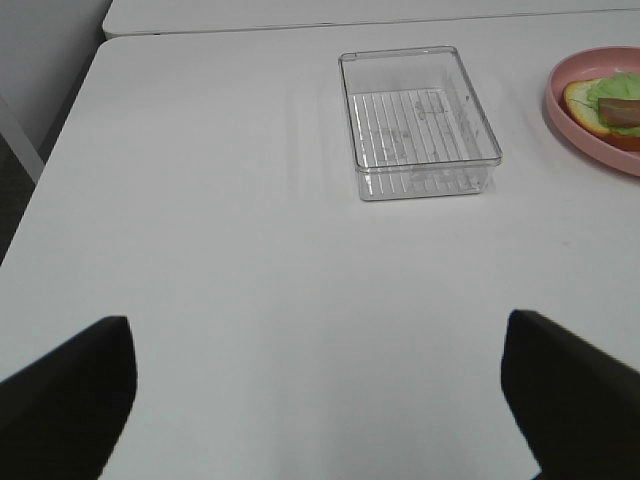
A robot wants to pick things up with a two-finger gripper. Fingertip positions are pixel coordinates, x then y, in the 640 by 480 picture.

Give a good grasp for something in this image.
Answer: [[443, 114], [488, 113]]

